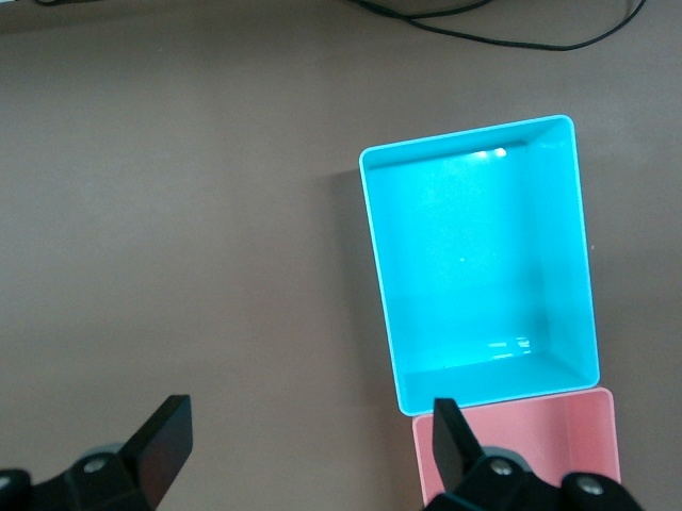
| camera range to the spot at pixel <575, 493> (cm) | 9 |
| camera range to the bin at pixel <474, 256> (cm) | 57 |
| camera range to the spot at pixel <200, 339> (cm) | 58 |
